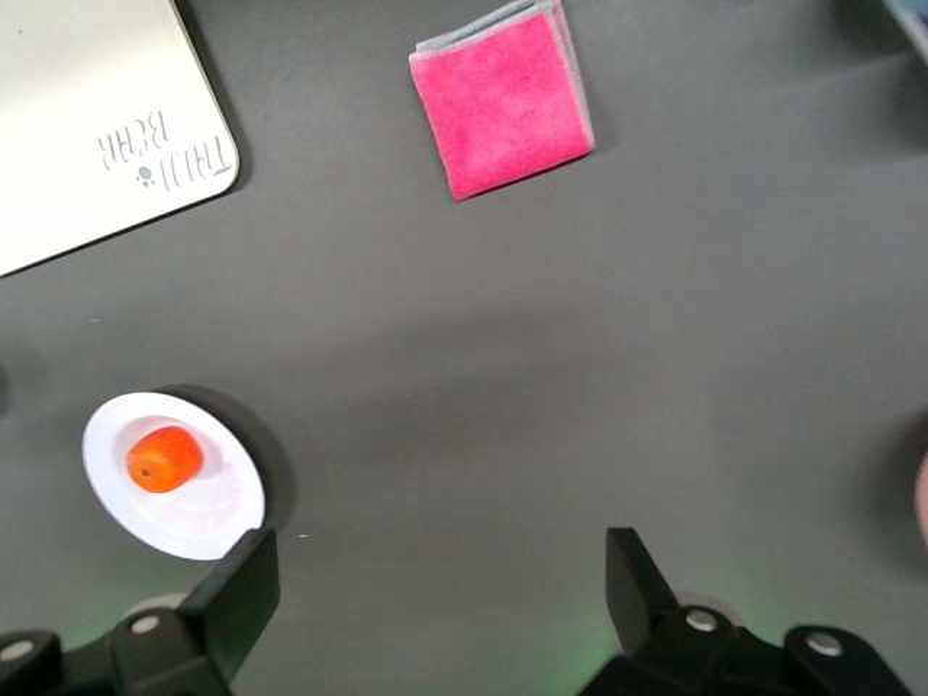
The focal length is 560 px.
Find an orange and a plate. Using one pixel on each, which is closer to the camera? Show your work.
Orange: at (166, 457), depth ≈ 58.8 cm
Plate: at (195, 521), depth ≈ 66.4 cm
Compare the depths: 58.8 < 66.4
Answer: orange
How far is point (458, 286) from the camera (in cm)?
51.3
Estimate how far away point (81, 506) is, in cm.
72.2
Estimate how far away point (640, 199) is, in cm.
45.7
